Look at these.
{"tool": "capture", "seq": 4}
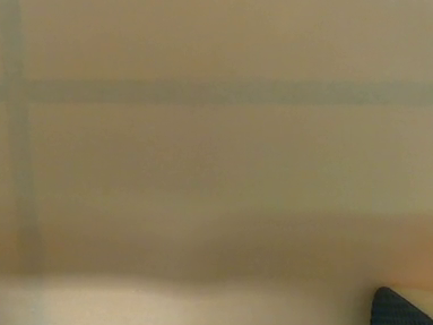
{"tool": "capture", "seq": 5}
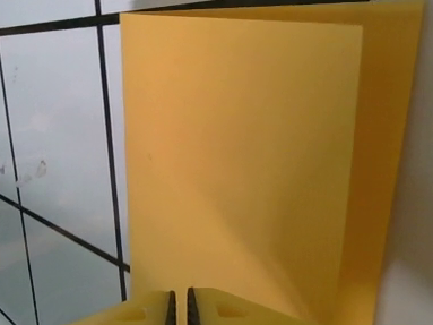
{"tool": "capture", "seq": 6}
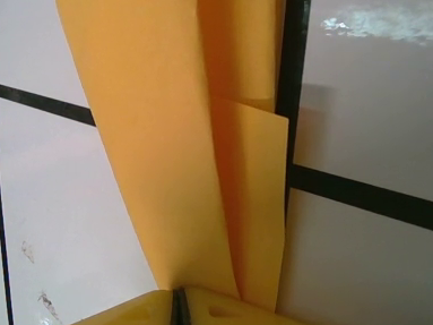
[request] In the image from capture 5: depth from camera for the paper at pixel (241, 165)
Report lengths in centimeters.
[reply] Approximately 10.9 cm.
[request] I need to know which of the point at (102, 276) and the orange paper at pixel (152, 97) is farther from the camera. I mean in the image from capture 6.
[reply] I'd go with the point at (102, 276).
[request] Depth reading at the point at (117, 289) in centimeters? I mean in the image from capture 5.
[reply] Close to 19.5 cm.
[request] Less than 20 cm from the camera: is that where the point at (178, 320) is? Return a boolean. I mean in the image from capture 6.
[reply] True
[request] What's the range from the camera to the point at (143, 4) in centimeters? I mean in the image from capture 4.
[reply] Roughly 7.5 cm from the viewpoint.
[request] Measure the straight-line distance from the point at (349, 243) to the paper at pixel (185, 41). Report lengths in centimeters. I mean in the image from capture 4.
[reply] Looks like 5.0 cm.
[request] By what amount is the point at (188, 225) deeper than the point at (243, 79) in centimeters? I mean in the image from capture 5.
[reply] It's 2.9 cm farther away.
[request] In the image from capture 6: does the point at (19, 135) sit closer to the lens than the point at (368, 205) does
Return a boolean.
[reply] False
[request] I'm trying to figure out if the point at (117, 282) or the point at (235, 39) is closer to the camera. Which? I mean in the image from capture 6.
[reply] That would be the point at (235, 39).
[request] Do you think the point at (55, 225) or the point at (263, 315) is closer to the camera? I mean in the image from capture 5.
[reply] The point at (263, 315), by the look of it.
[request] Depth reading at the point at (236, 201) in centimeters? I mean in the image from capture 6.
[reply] Looks like 7.6 cm.
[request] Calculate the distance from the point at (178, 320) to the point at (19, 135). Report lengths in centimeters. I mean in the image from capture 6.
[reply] It comes to 7.4 cm.
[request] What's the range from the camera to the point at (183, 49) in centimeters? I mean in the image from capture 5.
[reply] It's about 11.4 cm away.
